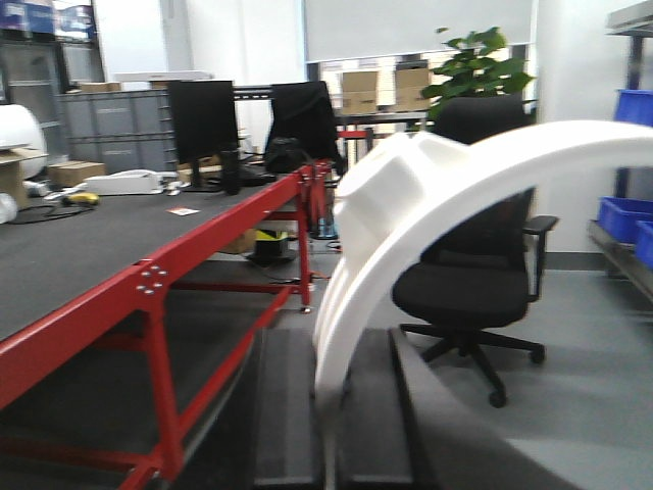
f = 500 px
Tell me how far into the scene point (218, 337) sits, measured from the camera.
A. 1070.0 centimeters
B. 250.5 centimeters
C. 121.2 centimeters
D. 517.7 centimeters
B. 250.5 centimeters

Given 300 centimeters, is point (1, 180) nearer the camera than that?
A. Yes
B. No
A. Yes

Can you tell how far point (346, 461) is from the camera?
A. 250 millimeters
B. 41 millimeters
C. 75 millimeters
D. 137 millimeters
C. 75 millimeters

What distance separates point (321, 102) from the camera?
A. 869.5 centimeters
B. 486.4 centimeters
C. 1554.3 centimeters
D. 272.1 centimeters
D. 272.1 centimeters

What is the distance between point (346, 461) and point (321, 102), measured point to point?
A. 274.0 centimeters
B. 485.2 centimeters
A. 274.0 centimeters

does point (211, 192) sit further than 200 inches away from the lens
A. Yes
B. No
B. No

